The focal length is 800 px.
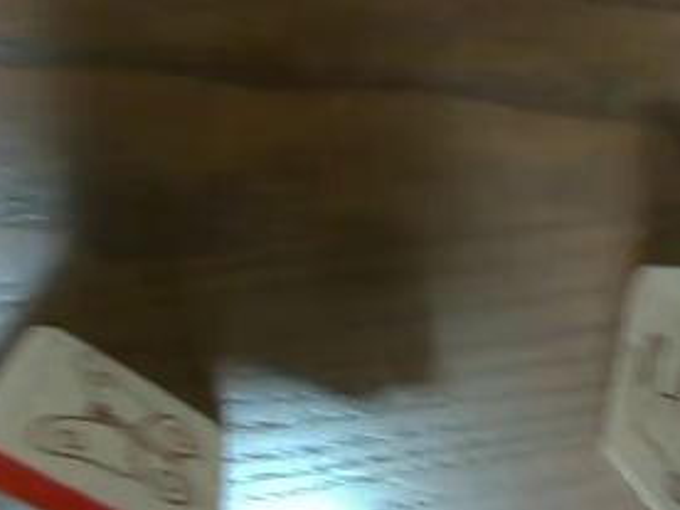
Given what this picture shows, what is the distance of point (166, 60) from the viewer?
0.098m

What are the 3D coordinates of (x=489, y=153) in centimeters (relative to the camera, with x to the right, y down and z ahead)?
(2.0, -1.3, 10.5)

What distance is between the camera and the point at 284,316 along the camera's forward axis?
0.108 m

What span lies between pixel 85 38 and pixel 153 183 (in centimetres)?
1.8

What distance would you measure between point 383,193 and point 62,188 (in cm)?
3.9

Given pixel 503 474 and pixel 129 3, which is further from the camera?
pixel 503 474

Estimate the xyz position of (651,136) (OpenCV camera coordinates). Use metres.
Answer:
(0.043, -0.016, 0.106)

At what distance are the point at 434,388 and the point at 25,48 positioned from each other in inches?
2.63

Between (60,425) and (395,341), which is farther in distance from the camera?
(395,341)

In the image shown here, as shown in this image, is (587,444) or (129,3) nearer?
(129,3)

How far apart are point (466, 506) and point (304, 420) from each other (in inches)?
1.15

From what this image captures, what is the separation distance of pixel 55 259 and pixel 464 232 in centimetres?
5.2

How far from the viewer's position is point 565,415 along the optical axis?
116 mm

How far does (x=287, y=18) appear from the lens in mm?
98

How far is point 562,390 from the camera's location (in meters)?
0.115

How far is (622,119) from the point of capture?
0.105 m

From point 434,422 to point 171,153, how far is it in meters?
0.052

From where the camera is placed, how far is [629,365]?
0.366ft

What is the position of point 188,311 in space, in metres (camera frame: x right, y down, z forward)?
(-0.019, 0.007, 0.106)

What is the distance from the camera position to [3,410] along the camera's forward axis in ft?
0.273

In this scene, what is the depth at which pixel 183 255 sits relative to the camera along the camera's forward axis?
4.10 inches
